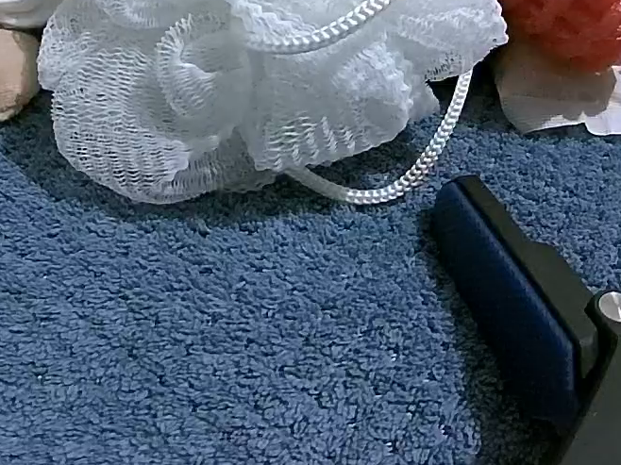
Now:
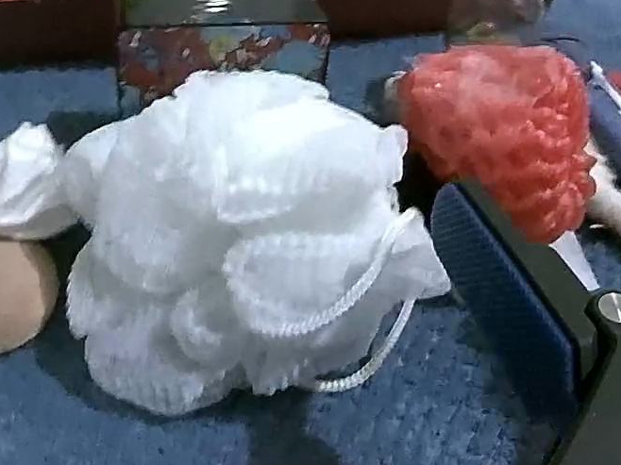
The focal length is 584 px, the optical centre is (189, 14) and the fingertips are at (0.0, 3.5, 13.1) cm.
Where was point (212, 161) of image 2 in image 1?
out of view
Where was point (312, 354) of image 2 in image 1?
[331, 109]
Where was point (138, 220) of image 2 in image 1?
out of view
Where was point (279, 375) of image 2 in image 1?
[288, 141]
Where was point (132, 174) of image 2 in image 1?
out of view
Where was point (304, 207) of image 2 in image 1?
out of view
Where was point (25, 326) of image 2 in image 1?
out of view
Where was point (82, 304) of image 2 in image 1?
[56, 45]
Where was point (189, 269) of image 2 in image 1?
out of view
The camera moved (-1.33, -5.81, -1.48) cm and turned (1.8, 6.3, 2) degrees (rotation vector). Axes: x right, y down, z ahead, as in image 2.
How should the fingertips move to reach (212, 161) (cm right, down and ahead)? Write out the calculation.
Match in image 1: out of view, so can't triangulate
Estimated depth ≈ 12.5 cm
Right of the camera = (x - centre x) · depth / focal length = (212 - 189) · 12.5 / 584 = 0.5 cm
Down from the camera = (y - centre y) · depth / focal length = (161 - 14) · 12.5 / 584 = 3.1 cm
Offset = (right, down, depth) - fingertips = (0.5, 3.1, 12.5) - (0.0, 3.5, 13.1) = (0.5, -0.4, -0.6) cm
Between the fingers? yes
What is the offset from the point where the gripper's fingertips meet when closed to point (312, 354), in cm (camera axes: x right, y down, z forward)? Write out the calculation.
Match in image 1: (331, 109)
Lens distortion: too large to triangulate
Estimated depth ≈ 11.2 cm
Right of the camera ≈ 2.8 cm
Down from the camera ≈ 7.6 cm
Offset = (right, down, depth) - fingertips = (2.8, 7.6, 11.2) - (0.0, 3.5, 13.1) = (2.8, 4.1, -1.9) cm
Between the fingers? no
